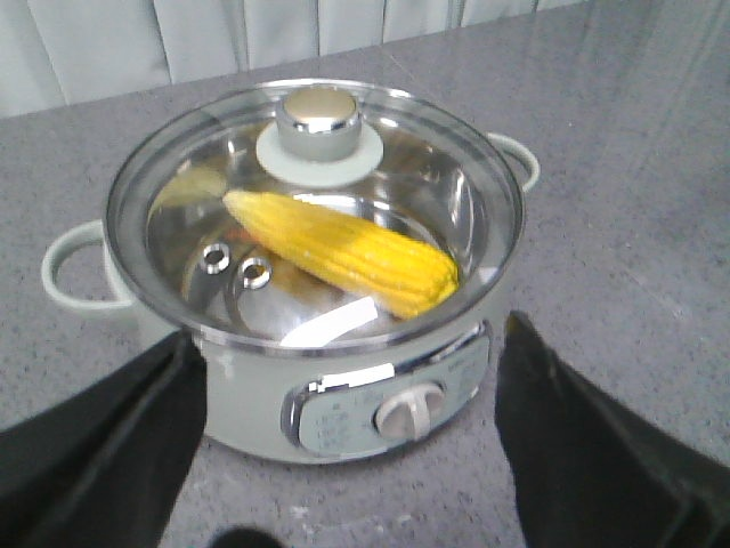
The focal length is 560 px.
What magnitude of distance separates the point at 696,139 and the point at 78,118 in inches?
26.52

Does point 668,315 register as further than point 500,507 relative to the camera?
Yes

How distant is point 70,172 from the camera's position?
1.794ft

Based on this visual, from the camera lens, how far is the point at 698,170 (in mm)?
576

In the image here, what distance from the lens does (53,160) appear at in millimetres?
560

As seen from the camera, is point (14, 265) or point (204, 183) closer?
point (204, 183)

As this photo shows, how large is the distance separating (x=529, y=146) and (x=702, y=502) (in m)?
0.570

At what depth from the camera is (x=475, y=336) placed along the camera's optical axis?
287 millimetres

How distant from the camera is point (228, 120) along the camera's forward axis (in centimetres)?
39.3

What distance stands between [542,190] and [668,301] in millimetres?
156

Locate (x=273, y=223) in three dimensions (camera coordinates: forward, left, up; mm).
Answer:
(383, 64, 17)

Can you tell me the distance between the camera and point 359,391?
10.48 inches

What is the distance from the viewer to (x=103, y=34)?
0.594 meters

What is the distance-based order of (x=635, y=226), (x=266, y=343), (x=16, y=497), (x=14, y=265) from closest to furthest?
(x=16, y=497) → (x=266, y=343) → (x=14, y=265) → (x=635, y=226)

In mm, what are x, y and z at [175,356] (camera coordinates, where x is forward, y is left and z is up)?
(99, 34, -19)

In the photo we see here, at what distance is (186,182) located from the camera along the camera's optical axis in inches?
14.66

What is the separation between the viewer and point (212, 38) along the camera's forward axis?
25.61 inches

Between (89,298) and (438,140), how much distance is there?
29.4 centimetres

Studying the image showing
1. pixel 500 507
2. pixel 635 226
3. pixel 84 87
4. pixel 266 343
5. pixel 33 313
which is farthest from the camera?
pixel 84 87

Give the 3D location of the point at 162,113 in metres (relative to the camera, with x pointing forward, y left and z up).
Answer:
(0.623, 0.225, 0.149)

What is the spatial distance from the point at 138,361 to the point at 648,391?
0.391m

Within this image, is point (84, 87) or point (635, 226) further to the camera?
point (84, 87)

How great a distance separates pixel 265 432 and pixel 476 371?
0.385 feet
